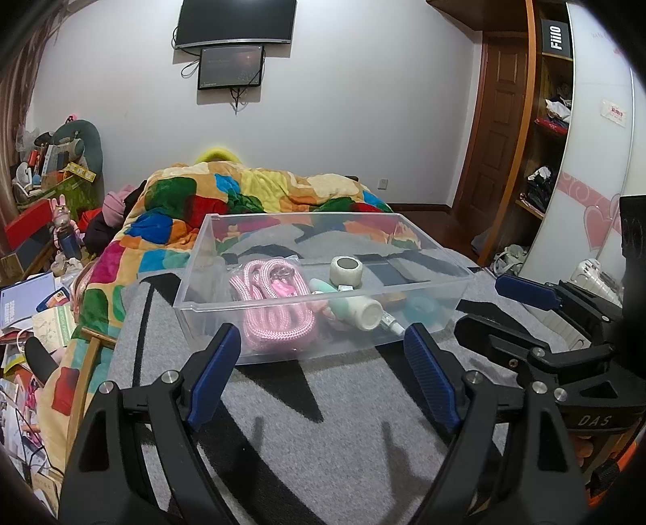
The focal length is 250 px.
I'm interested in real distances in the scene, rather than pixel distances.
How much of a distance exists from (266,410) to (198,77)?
1664mm

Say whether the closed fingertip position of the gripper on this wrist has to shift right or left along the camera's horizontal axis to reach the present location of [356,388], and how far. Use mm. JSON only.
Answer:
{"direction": "right", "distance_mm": 27}

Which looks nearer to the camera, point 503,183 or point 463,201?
point 503,183

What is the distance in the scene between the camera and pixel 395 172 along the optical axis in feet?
6.520

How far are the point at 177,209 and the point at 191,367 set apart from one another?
0.640 m

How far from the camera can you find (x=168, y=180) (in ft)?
1.945

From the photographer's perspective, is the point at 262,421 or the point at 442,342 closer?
the point at 262,421

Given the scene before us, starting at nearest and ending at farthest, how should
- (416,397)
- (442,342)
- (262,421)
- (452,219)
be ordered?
(262,421)
(416,397)
(442,342)
(452,219)

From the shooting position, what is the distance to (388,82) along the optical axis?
1486 mm

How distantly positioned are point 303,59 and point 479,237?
184.1cm

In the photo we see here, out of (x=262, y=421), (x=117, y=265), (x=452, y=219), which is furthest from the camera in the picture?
(x=452, y=219)

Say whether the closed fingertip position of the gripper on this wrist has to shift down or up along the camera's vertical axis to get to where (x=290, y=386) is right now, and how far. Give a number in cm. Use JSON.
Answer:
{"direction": "down", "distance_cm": 6.5}

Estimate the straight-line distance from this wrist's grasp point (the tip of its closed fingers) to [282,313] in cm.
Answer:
4.4

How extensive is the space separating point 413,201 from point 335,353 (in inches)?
90.48

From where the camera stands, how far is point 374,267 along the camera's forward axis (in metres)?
0.343

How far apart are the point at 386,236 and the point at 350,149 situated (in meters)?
1.621

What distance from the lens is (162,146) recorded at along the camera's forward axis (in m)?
1.256

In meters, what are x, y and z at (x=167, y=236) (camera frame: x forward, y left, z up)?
(0.537, 0.394, 0.061)

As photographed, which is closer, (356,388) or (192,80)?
(356,388)

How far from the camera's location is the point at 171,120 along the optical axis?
1185 millimetres

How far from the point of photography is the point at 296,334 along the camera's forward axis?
18.1cm

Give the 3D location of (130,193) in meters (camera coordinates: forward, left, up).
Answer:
(0.652, 0.676, 0.235)

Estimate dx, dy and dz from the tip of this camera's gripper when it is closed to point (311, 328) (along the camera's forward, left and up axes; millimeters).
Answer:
(51, 9, -16)

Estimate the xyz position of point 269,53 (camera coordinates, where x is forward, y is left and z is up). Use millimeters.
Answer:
(1148, 340, 1320)

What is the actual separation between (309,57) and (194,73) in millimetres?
759

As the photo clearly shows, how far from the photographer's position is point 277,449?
13.0cm

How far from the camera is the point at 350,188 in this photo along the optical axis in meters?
0.868
